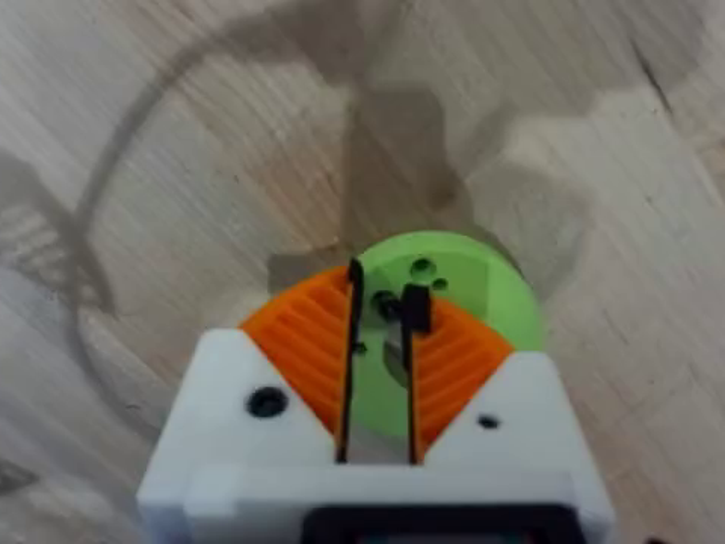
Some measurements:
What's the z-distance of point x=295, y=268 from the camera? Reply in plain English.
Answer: Maybe 8.7 inches.
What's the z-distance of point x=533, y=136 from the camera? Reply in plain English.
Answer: Maybe 8.0 inches.
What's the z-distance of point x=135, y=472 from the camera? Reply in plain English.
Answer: Maybe 10.2 inches.
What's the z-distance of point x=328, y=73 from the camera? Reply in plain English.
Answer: Maybe 7.6 inches.
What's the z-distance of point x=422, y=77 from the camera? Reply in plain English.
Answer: Maybe 7.7 inches.
